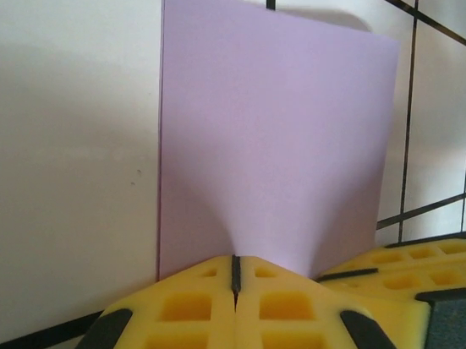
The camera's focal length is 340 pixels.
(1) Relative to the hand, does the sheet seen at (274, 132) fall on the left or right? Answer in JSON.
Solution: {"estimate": "right"}
